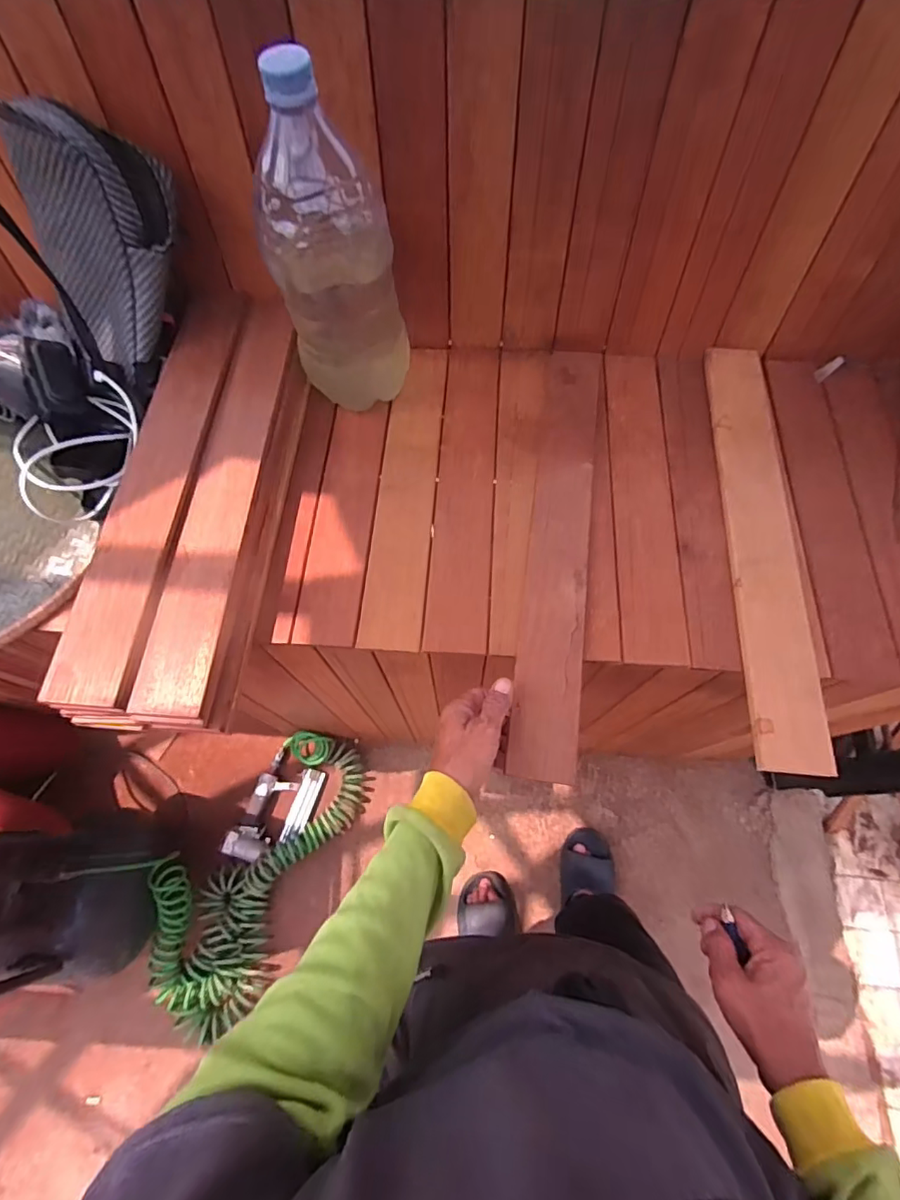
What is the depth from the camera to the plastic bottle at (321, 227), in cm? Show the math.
Edges: (286, 43), (358, 411)
True size parallel to the image plane ≈ 37.8 cm
Apparent size = √((358 − 286)² + (411 − 43)²) = 375 px
Focal length ≈ 530 px
Depth = focal length × true size / apparent size = 530 × 37.8 / 375 = 53.4 cm
